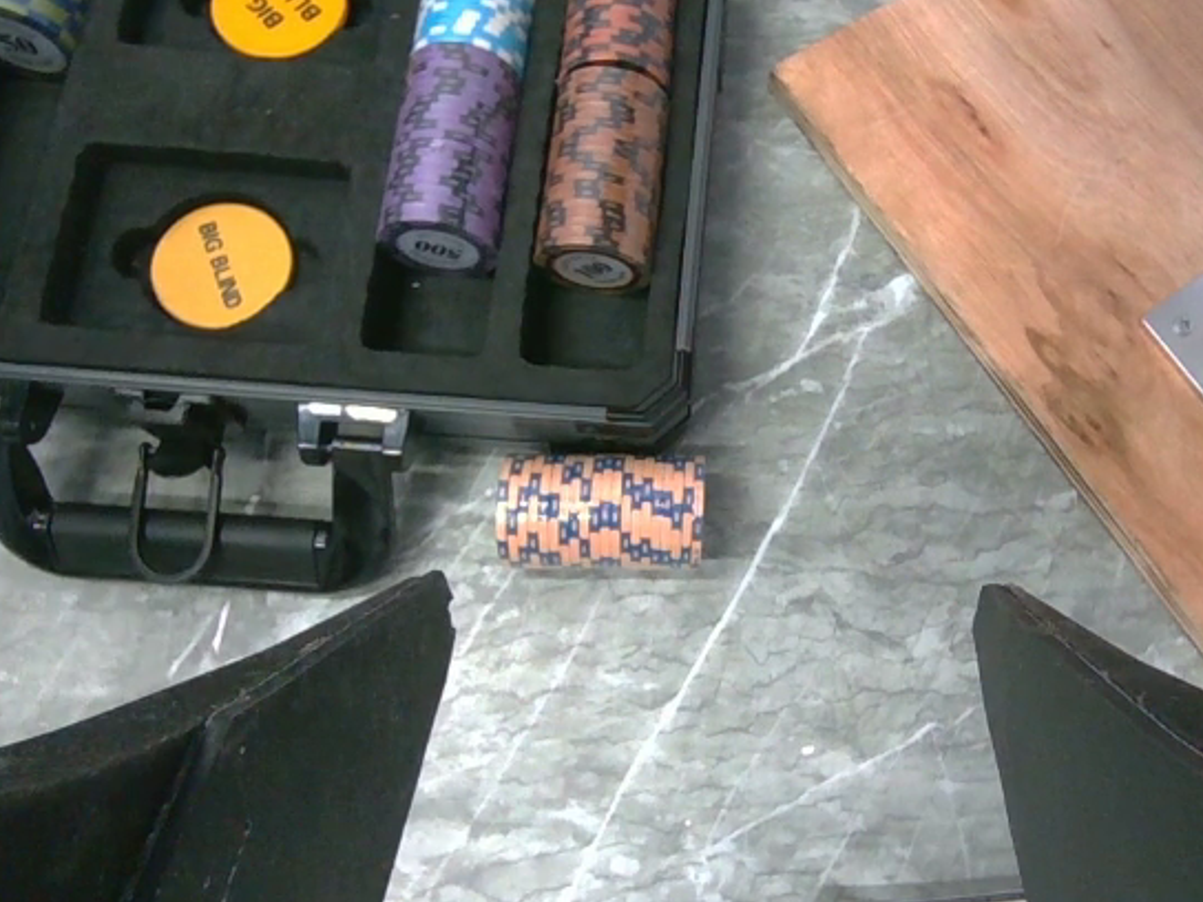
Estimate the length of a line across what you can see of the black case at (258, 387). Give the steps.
Physical size: about 18.3 cm
Endpoints: (258, 60), (258, 584)
Size in the image = 584 - 60 = 524 px
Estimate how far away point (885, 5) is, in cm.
42.2
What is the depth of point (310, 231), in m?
0.334
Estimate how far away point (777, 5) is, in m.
0.417
